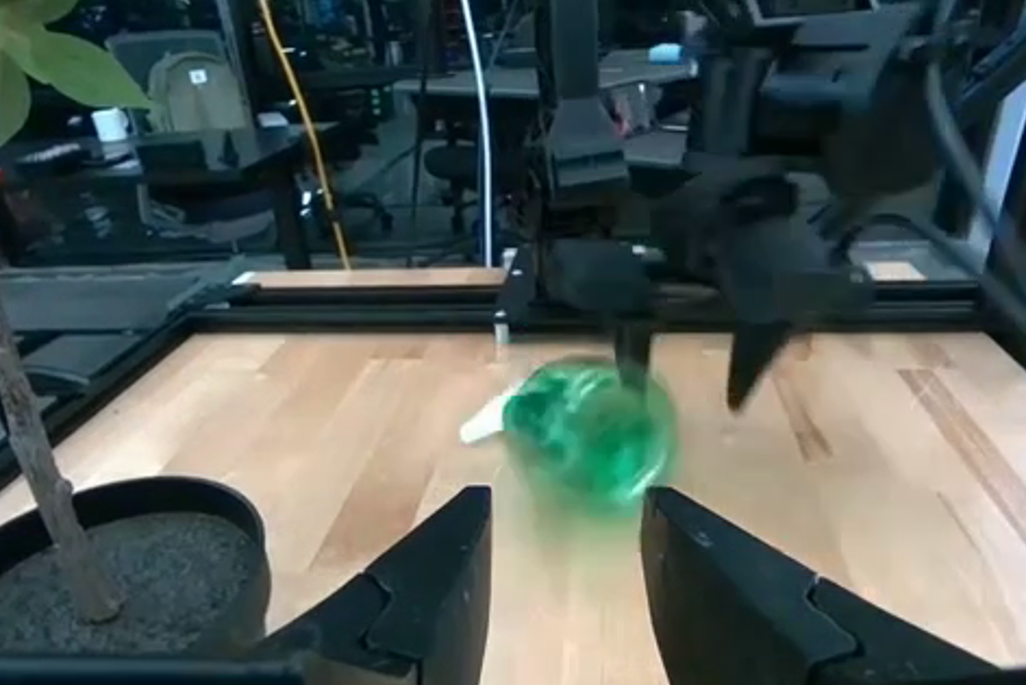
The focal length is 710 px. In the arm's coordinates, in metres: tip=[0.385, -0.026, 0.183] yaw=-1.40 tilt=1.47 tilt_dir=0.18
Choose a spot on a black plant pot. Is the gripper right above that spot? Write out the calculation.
Black plant pot: pixel (129, 499)
Where the gripper would land: below the picture
Offset right in the picture ≈ -0.171 m
Offset up in the picture ≈ 0.155 m
Picture right, in the arm's axes = (cos(yaw), sin(yaw)) = (cos(-1.40), sin(-1.40)) = (0.170, -0.985)
Picture up, in the arm's axes = (-sin(yaw), cos(yaw)) = (0.985, 0.170)
Move = offset right × picture right + offset up × picture up = -0.171 × (0.170, -0.985) + 0.155 × (0.985, 0.170) = (0.124, 0.195) m
New position = tip + move = (0.385, -0.026) + (0.124, 0.195) = (0.509, 0.169) m
Length of the move = √(0.124² + 0.195²) = 0.231 m
Lined up (within 0.02 m)? 0.231 ≥ 0.02, so no
